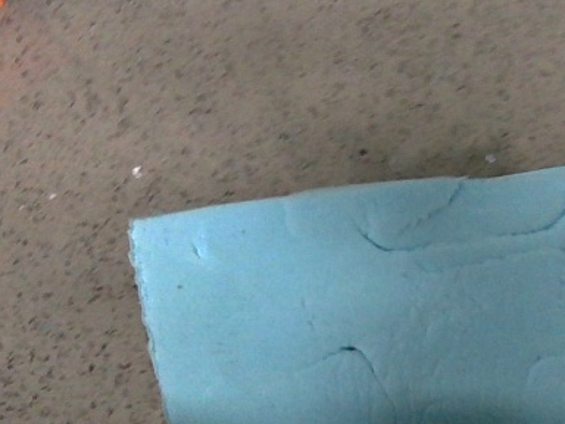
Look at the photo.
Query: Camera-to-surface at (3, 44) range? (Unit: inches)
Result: 9.7 in
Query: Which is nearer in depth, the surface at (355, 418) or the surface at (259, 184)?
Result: The surface at (355, 418)
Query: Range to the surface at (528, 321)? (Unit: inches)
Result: 2.5 in
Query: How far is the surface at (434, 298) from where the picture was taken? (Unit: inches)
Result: 2.5 in
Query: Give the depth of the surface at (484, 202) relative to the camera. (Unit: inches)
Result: 2.5 in
